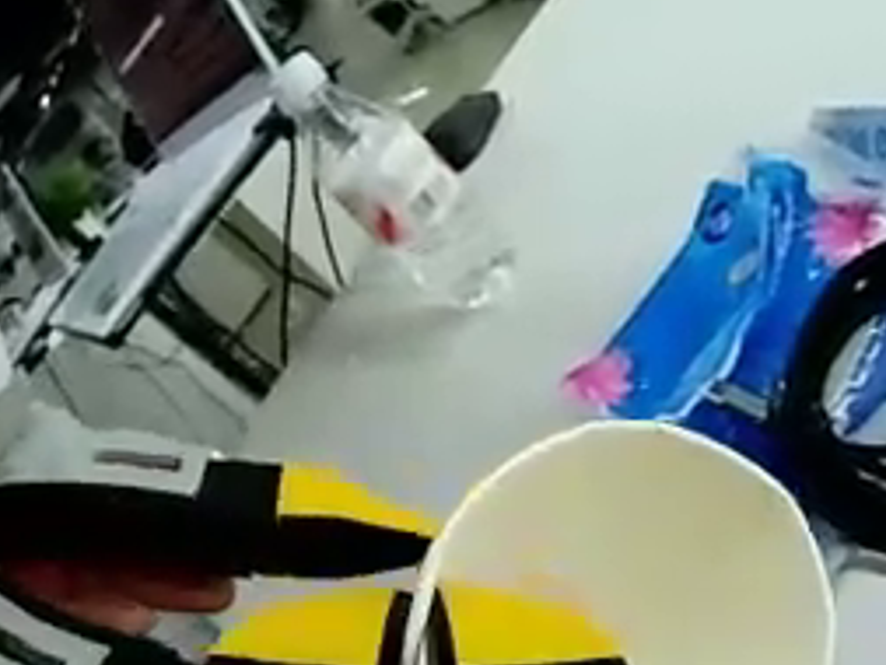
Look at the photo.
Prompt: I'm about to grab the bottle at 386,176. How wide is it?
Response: Looks like 5.7 cm.

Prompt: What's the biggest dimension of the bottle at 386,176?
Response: About 17.7 cm.

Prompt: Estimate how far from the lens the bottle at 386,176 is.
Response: About 39.3 cm.

